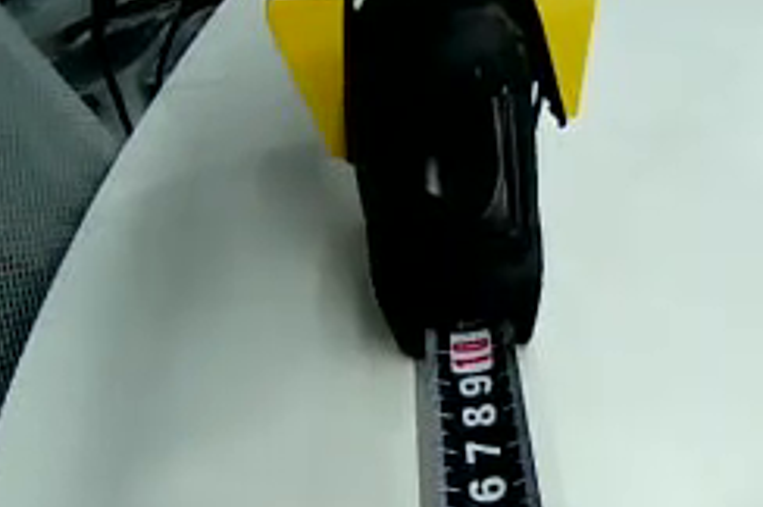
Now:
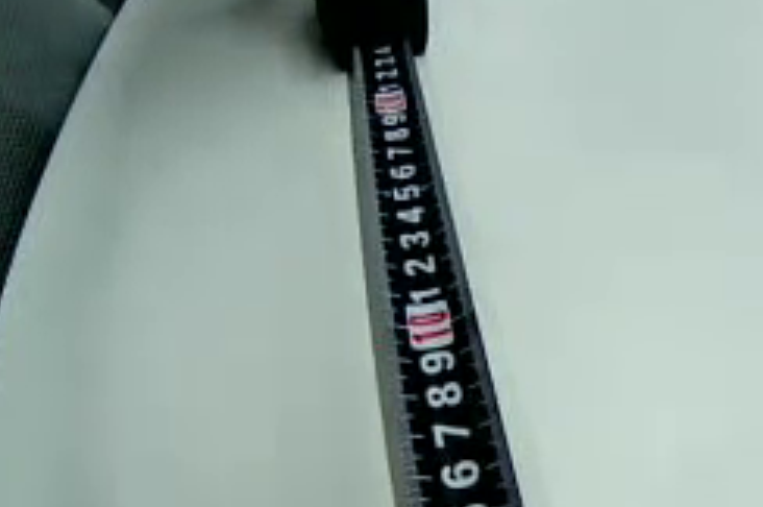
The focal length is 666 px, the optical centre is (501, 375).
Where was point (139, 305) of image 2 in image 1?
out of view
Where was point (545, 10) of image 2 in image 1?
[692, 267]
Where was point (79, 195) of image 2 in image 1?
[41, 475]
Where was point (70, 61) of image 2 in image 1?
[61, 209]
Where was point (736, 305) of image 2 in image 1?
out of view
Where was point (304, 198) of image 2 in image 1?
out of view
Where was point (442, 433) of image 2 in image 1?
moved
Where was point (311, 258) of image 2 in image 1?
out of view
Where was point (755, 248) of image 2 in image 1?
out of view
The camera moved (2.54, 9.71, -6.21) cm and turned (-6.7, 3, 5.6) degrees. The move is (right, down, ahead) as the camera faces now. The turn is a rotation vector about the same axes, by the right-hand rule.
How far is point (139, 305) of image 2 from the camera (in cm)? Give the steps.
Same point in image 1: out of view, so can't triangulate
Depth ≈ 18.7 cm
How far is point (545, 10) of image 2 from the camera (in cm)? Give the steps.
Same point in image 1: (692, 267)
Lens distortion: too large to triangulate
Depth ≈ 26.0 cm
